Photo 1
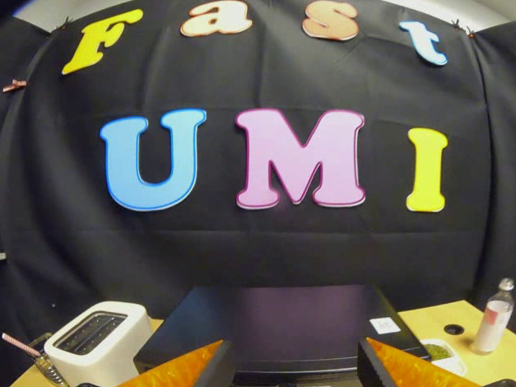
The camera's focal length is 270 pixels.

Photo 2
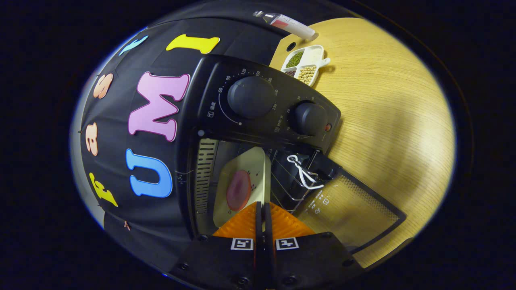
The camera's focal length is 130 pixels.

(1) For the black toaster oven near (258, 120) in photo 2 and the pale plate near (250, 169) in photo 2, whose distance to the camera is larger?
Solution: the pale plate
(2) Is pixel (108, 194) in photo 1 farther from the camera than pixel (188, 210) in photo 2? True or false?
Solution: true
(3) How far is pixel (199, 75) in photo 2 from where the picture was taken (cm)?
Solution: 7.4 centimeters
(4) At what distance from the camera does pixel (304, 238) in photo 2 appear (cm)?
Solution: 6.2 centimeters
